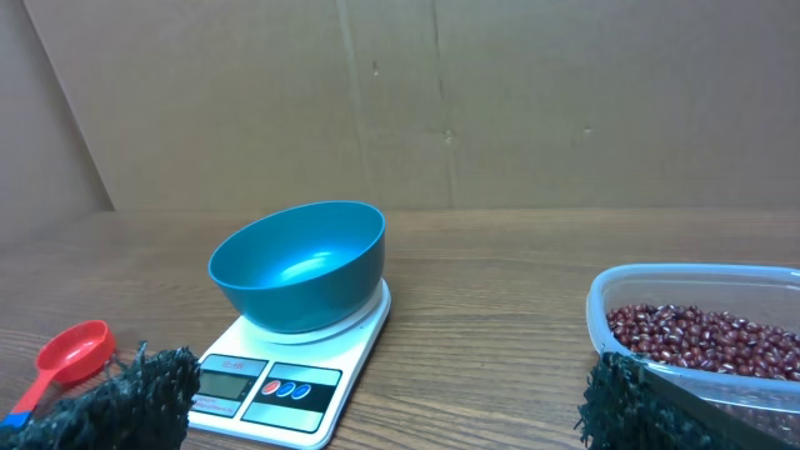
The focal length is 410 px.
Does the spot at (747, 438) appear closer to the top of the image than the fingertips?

No

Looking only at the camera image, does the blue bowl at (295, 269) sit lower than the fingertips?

No

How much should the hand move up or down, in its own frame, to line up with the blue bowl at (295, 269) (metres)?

Down by 0.165 metres

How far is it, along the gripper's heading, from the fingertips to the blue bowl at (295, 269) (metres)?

0.321 metres

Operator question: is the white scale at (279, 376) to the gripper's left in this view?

Yes

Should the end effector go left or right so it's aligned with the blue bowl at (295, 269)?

Left

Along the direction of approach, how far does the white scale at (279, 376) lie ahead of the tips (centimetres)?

18.3 centimetres

